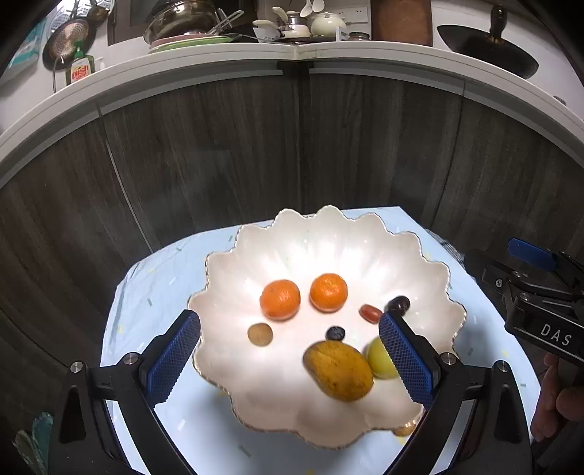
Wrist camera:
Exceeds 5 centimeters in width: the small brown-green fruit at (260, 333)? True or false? False
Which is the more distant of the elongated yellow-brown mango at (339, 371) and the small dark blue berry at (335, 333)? small dark blue berry
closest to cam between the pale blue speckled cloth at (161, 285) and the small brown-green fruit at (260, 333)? small brown-green fruit
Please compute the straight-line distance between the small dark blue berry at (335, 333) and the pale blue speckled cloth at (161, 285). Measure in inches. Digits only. 10.1
